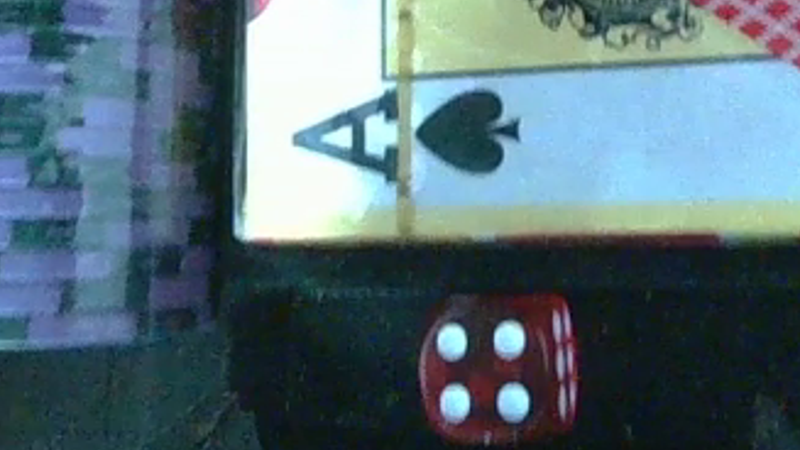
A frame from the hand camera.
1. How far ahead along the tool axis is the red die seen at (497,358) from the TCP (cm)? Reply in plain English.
To be level with the red die seen at (497,358), the gripper must still advance 1.4 cm.
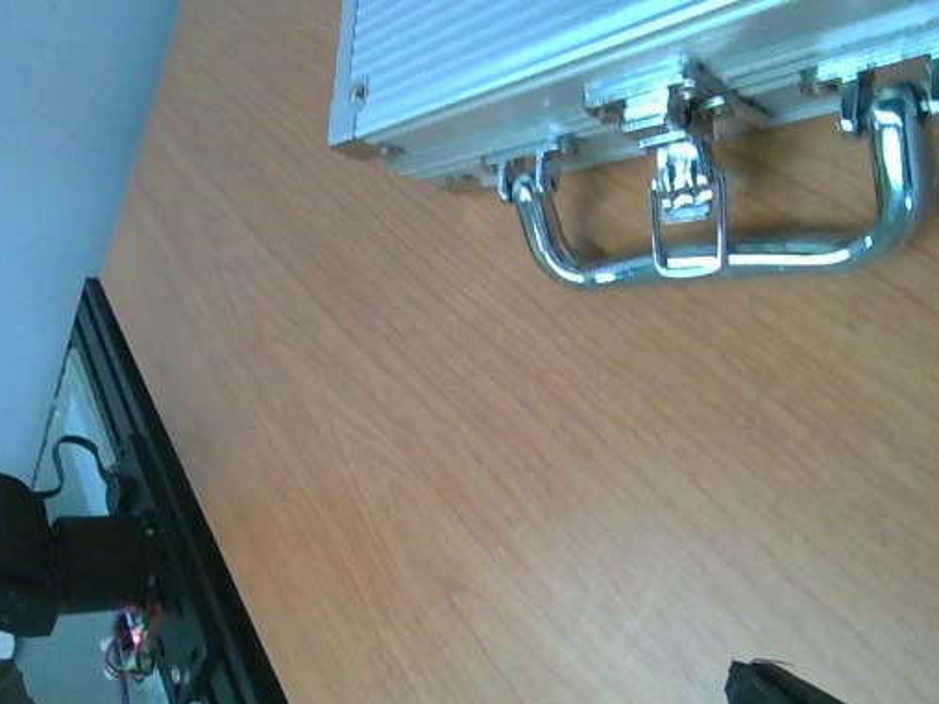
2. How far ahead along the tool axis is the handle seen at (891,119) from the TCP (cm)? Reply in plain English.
To be level with the handle seen at (891,119), the gripper must still advance 8.9 cm.
